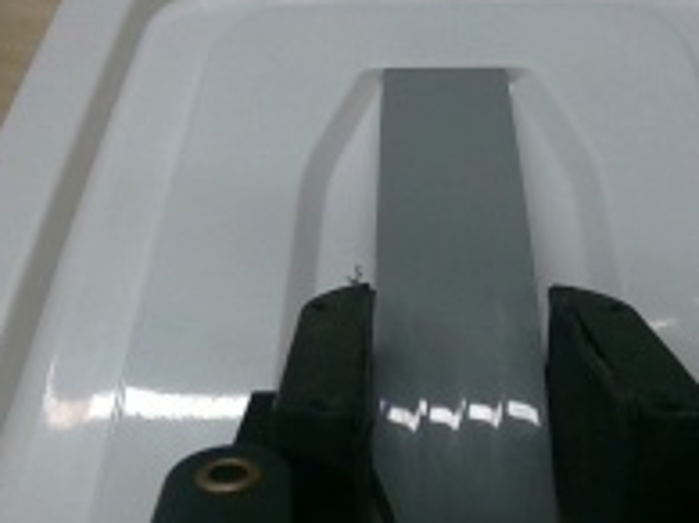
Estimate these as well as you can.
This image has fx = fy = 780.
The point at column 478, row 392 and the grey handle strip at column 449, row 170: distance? 6.2 centimetres
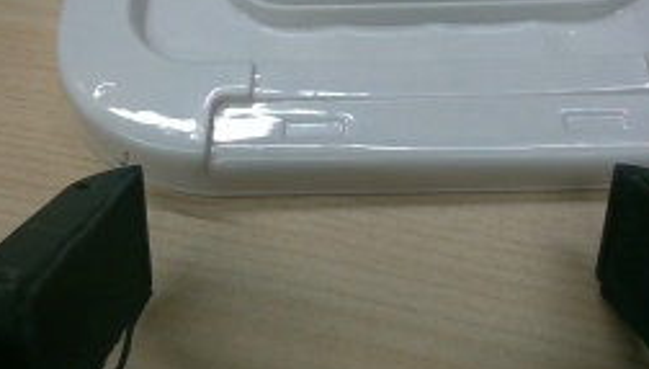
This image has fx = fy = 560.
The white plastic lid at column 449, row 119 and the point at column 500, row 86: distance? 1.4 centimetres
